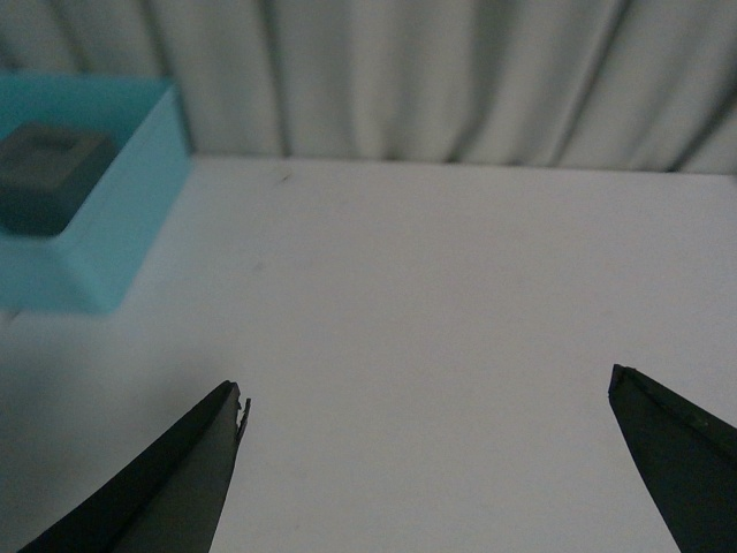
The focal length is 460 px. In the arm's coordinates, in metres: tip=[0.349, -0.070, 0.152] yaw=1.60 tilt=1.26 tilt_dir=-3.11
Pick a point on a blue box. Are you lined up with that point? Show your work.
Blue box: pixel (81, 270)
Spot straight below the gripper: below the image
Offset right in the image ≈ -0.231 m
Offset up in the image ≈ 0.191 m
Image right, in the arm's axes = (cos(yaw), sin(yaw)) = (cos(1.60), sin(1.60)) = (-0.029, 1.000)
Image up, in the arm's axes = (-sin(yaw), cos(yaw)) = (-1.000, -0.029)
Move = offset right × image right + offset up × image up = -0.231 × (-0.029, 1.000) + 0.191 × (-1.000, -0.029) = (-0.184, -0.237) m
New position = tip + move = (0.349, -0.070) + (-0.184, -0.237) = (0.165, -0.307) m
Length of the move = √((-0.184)² + (-0.237)²) = 0.300 m
Lined up (within 0.02 m)? 0.300 ≥ 0.02, so no
